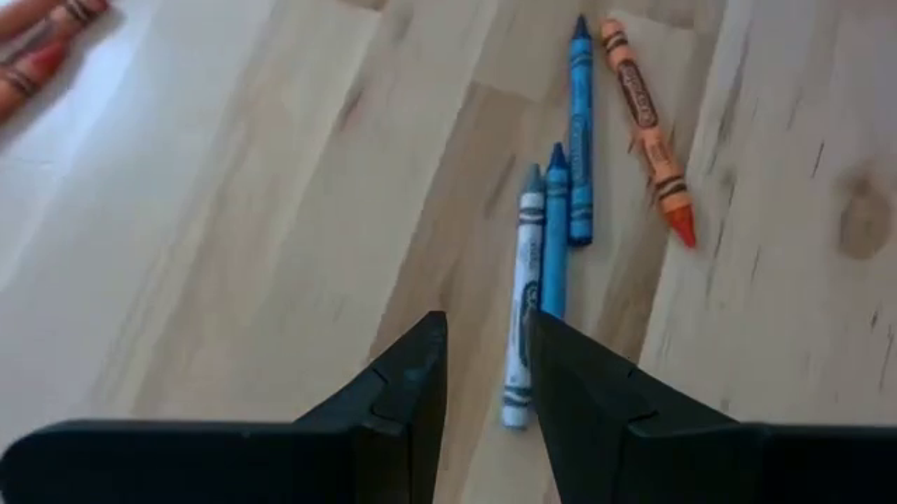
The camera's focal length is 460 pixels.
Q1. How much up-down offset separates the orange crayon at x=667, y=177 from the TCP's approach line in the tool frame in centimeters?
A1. Offset is 2.7 centimetres up.

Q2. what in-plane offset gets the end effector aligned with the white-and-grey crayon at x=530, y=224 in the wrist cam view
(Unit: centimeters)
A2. That's 1.7 centimetres to the right and 1.1 centimetres up.

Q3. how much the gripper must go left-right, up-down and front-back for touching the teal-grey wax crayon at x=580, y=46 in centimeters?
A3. That's 3.9 centimetres to the right, 7.2 centimetres up and 9.3 centimetres forward.

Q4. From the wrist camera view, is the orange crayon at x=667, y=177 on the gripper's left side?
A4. no

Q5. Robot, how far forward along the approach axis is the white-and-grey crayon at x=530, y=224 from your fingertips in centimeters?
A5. Roughly 5.7 centimetres.

